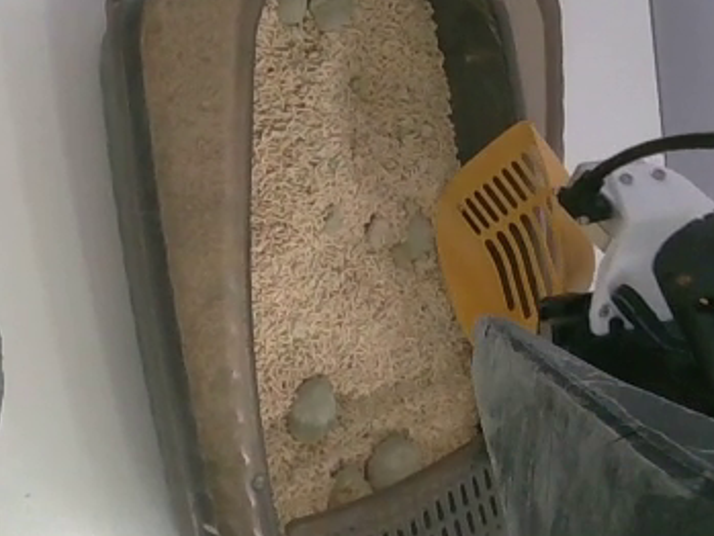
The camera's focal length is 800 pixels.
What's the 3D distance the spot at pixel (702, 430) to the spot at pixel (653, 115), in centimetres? about 67.6 cm
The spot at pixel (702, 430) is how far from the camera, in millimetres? about 98 mm
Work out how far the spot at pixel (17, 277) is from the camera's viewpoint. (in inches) about 13.5 in
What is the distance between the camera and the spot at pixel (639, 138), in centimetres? about 70.6 cm
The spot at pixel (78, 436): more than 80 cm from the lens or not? no
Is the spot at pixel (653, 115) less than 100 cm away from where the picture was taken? yes
